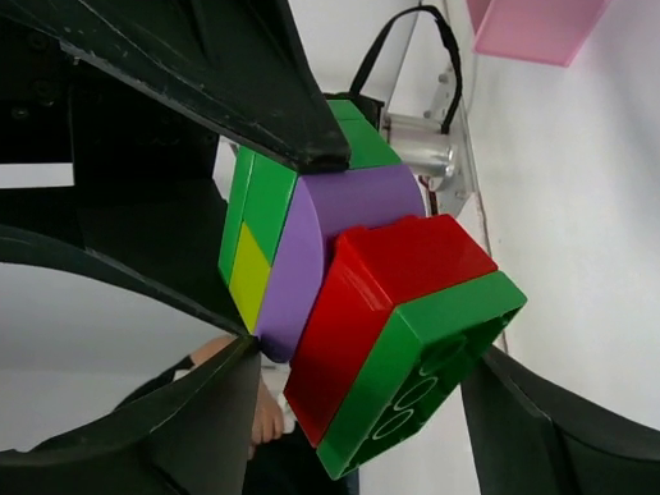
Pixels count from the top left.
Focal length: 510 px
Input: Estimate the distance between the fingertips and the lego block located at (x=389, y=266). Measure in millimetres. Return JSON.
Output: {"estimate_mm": 54}
